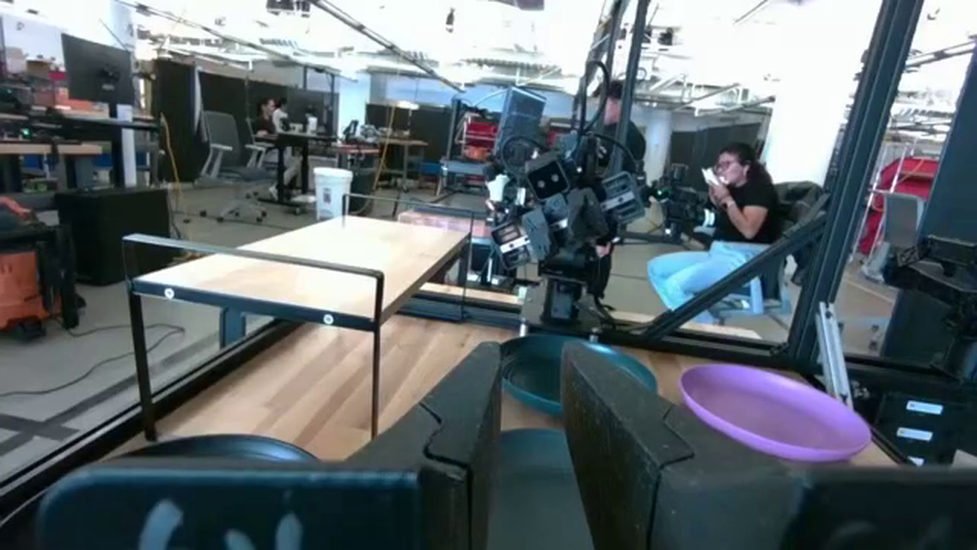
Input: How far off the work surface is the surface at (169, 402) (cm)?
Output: ~1.6cm
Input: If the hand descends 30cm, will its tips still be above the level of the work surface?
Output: no
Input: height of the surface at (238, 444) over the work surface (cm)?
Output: ~2.7cm
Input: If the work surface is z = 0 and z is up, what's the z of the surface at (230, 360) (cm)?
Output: ~1.5cm
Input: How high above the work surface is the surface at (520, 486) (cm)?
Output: ~0.0cm
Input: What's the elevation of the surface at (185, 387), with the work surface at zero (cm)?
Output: ~2.0cm
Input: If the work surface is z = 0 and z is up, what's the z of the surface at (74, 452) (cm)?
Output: ~2.2cm
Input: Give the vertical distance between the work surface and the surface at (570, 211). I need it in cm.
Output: ~20.1cm
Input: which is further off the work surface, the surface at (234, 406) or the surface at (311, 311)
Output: the surface at (311, 311)
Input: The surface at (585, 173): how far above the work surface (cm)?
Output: ~24.2cm
